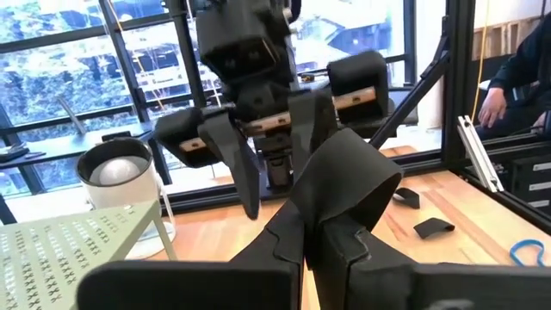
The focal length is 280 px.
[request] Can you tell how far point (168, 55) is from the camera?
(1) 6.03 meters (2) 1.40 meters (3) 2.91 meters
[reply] (3)
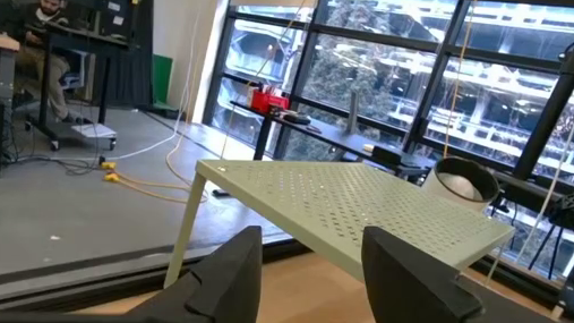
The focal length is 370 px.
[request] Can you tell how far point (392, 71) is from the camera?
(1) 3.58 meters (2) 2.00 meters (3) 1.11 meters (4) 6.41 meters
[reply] (1)
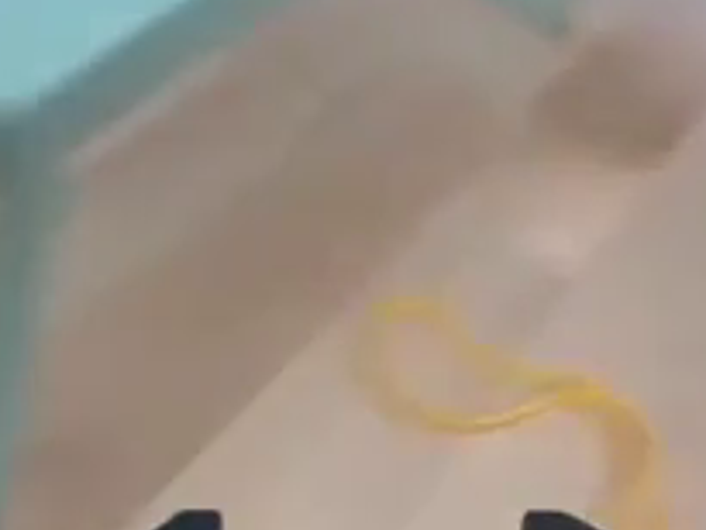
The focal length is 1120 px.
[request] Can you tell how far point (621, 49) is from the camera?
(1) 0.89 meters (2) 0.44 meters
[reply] (2)
